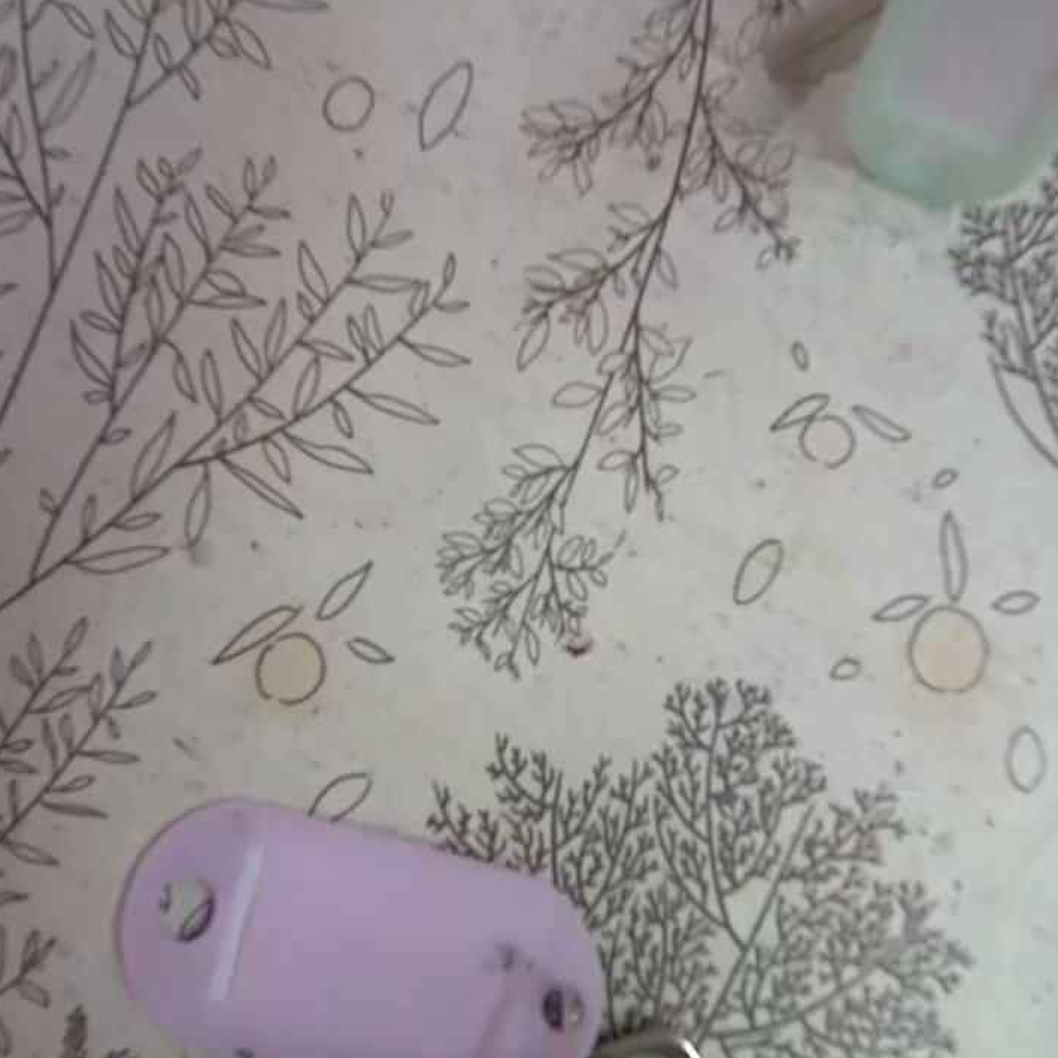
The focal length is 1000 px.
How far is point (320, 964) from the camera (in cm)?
10.2
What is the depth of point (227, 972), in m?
0.102
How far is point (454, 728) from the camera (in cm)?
10.9
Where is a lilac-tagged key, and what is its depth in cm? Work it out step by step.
Position in the image: (349, 954)
Opposite edges: (125, 894), (601, 1022)
Span in the image = √((601 − 125)² + (1022 − 894)²) = 493 px
Real span ≈ 5.1 cm
Depth = focal length × real span ÷ span in the image = 1000 × 5.1 ÷ 493 = 10.3 cm
